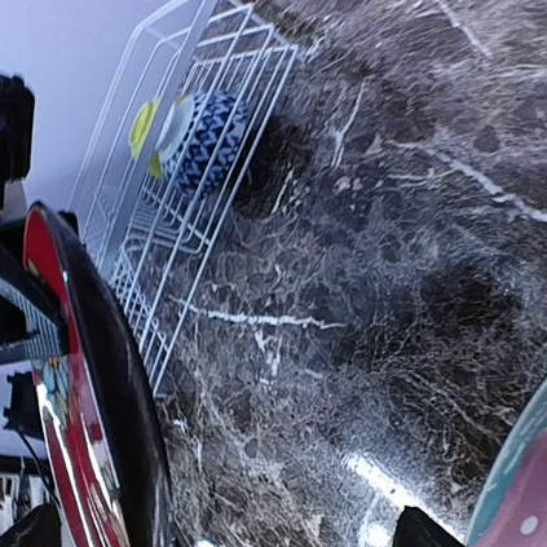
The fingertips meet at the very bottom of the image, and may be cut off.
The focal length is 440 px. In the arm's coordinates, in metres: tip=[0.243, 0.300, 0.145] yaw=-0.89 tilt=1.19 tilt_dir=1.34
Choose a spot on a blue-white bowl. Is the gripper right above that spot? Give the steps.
Blue-white bowl: pixel (211, 136)
Where the gripper would land: (228, 535)
Offset right in the picture ~ -0.152 m
Offset up in the picture ~ 0.285 m
Picture right, in the arm's axes = (cos(yaw), sin(yaw)) = (cos(-0.89), sin(-0.89)) = (0.629, -0.777)
Picture up, in the arm's axes = (-sin(yaw), cos(yaw)) = (0.777, 0.629)
Move = offset right * picture right + offset up * picture up = -0.152 * (0.629, -0.777) + 0.285 * (0.777, 0.629) = (0.126, 0.297) m
Goal = tip + move = (0.243, 0.300) + (0.126, 0.297) = (0.369, 0.597) m
Length of the move = sqrt(0.126**2 + 0.297**2) = 0.323 m
Lined up (within 0.02 m)? 0.323 >= 0.02, so no
